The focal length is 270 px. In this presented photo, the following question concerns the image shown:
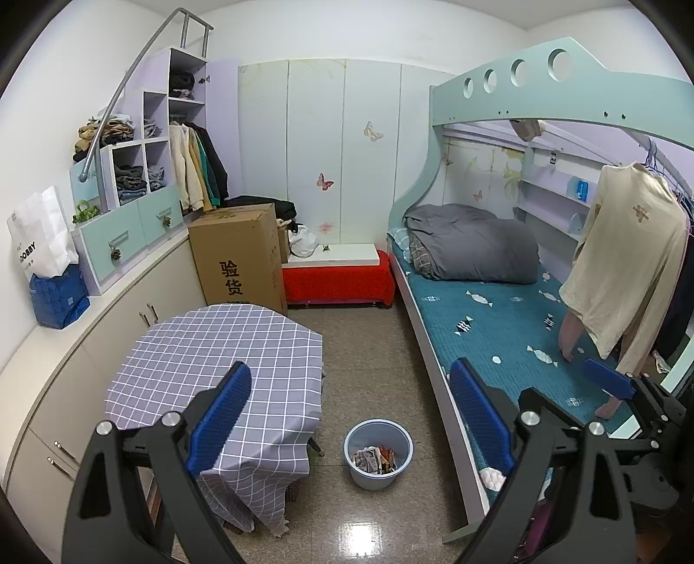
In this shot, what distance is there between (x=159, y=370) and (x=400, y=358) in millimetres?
1327

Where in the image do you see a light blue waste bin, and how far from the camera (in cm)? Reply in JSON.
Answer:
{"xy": [378, 454], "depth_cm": 92.3}

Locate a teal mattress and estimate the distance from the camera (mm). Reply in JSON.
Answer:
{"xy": [499, 317], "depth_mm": 1208}

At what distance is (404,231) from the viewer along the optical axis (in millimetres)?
1937

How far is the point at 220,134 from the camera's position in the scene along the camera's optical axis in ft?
5.008

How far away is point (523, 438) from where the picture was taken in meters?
0.063

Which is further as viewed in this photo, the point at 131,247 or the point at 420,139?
the point at 420,139

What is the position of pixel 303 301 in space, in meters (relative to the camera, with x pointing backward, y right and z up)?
(-1.937, -0.337, -0.083)

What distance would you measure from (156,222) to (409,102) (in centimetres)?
181.7

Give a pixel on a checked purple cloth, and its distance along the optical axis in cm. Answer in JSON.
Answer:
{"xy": [217, 360], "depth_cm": 60.2}

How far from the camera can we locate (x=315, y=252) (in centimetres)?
197.3

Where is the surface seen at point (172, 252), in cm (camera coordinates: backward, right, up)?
(-114.2, -91.0, 19.4)

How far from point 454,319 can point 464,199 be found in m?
1.217

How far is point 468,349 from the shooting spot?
3.339ft

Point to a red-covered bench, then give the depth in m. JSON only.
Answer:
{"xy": [338, 278], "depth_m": 1.853}

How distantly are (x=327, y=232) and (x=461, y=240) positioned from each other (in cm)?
104.1

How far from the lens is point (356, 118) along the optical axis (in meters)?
1.612

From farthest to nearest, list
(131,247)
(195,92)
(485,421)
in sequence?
(195,92) > (131,247) > (485,421)

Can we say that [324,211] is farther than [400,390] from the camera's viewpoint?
Yes

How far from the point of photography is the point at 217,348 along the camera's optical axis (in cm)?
64.1

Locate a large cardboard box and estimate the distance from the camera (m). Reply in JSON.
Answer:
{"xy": [239, 256], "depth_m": 1.350}

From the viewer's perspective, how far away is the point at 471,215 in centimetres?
177.3
